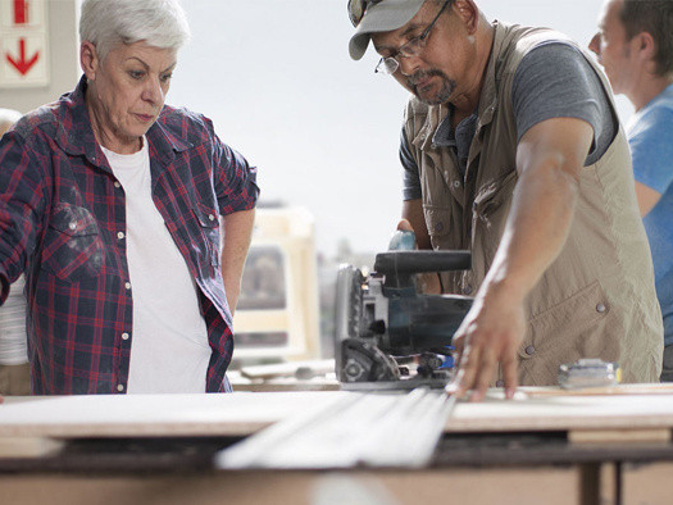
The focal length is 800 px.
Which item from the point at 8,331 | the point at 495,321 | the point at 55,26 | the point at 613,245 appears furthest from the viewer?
the point at 55,26

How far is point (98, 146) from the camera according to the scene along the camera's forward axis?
1753mm

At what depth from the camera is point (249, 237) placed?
2.24 m

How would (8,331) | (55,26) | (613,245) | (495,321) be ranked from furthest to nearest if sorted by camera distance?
(55,26) → (8,331) → (613,245) → (495,321)

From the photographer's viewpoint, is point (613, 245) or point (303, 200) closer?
point (613, 245)

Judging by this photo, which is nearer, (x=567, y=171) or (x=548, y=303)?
(x=567, y=171)

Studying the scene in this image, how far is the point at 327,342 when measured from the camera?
3954mm

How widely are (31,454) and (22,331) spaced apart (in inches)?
64.4

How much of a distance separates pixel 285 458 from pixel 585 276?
964 mm

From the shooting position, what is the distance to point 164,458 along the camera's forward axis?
42.8 inches

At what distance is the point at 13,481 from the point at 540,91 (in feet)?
3.70

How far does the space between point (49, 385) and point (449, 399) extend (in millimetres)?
944

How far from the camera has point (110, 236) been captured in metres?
1.73

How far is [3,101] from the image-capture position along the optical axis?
339 centimetres

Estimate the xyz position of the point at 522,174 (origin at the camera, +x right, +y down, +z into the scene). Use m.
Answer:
(0.33, -0.14, 1.42)

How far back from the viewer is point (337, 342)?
4.82 feet

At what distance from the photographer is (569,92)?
148 centimetres

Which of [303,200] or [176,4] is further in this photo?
[303,200]

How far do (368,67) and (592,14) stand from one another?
1.04 meters

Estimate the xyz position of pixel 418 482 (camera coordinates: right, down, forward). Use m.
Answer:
(0.11, 0.32, 1.10)

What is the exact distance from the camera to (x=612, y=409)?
1.17 metres

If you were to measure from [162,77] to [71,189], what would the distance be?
0.33m

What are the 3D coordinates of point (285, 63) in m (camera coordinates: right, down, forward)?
(-0.24, -0.90, 3.80)
